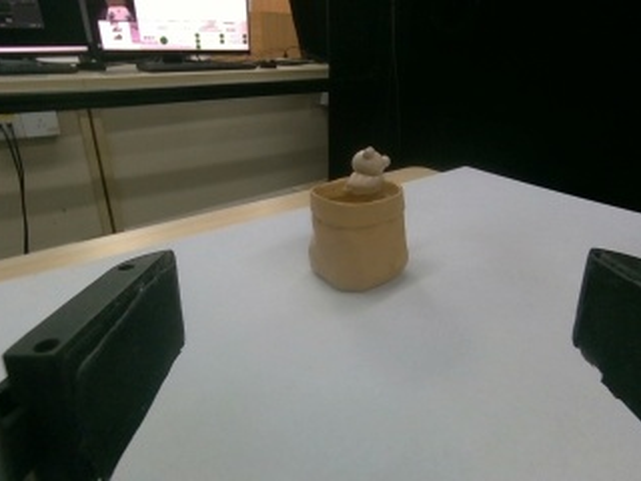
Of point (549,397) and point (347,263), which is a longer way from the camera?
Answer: point (347,263)
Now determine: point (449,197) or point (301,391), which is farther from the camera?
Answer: point (449,197)
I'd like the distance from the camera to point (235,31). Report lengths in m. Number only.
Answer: 1.761
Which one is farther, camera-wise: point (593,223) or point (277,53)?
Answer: point (277,53)
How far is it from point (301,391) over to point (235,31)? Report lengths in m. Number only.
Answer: 1.801
